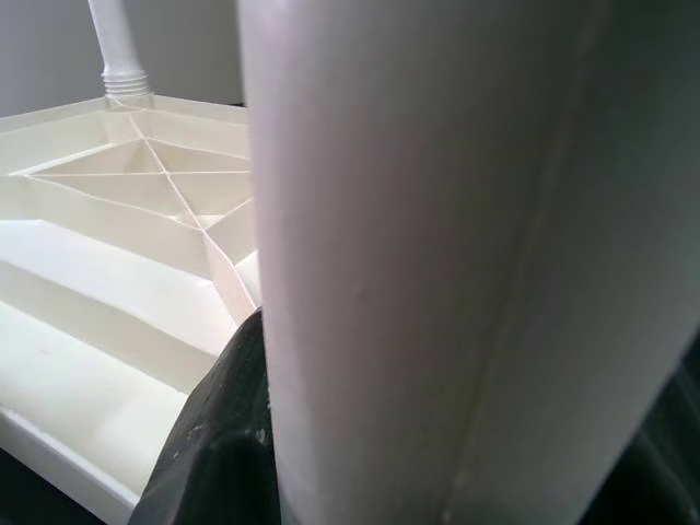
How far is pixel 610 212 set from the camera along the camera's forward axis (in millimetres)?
44

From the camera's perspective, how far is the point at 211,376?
0.219 feet

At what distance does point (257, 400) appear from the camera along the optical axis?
0.061m

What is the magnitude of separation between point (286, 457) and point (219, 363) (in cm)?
1.8

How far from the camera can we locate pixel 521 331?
0.163ft

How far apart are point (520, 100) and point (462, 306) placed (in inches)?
0.88

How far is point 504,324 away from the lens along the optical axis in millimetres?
49

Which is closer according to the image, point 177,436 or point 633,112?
point 633,112

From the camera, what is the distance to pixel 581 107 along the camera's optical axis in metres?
0.040

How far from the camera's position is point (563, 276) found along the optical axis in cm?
4.6

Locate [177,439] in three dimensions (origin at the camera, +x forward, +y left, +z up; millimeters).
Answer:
(60, 24, -25)

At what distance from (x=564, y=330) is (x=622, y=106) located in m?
0.024

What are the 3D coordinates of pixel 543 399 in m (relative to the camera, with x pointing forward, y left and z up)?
(0.054, -0.024, -0.017)

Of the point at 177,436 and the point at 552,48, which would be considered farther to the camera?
the point at 177,436

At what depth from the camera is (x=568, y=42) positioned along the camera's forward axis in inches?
1.50

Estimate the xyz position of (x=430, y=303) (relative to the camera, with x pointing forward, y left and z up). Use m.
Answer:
(0.050, -0.009, -0.005)

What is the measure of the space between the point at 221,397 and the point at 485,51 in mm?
54

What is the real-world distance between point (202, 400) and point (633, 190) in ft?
0.195

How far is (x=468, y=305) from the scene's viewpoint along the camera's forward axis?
49mm

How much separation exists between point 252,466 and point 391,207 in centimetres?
4.0
